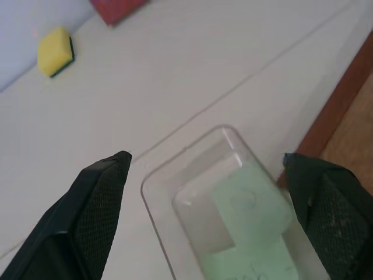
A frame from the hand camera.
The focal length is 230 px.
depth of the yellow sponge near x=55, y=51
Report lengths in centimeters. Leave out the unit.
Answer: 45.5
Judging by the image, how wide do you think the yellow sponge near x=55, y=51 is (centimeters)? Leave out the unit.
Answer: 8.6
